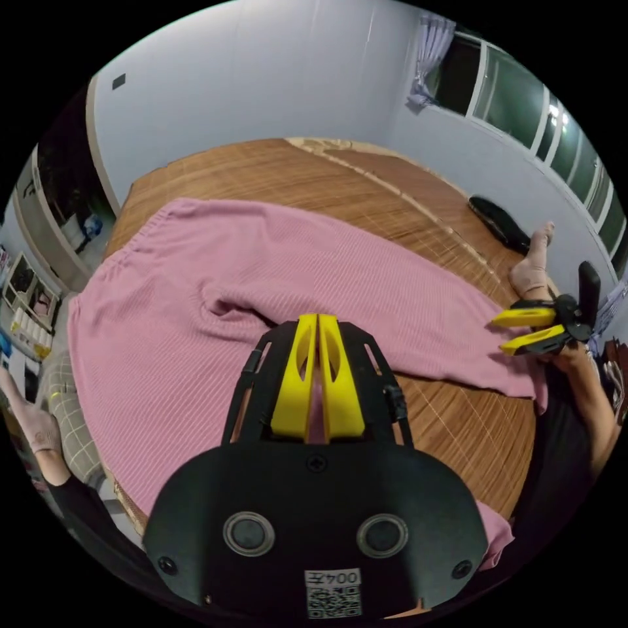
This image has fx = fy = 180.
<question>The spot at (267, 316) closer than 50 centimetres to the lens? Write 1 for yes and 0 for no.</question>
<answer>1</answer>
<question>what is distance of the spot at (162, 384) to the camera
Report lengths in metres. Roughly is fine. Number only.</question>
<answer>0.16</answer>
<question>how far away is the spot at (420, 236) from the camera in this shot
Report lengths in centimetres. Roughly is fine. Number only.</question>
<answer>37</answer>
